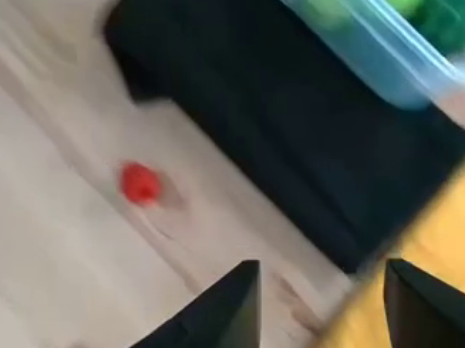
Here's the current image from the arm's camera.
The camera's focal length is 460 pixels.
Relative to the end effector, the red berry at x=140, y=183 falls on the left.
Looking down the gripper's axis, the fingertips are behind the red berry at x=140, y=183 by 17.4 cm.
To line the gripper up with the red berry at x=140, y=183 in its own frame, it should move 10.1 cm left and 3.5 cm down.
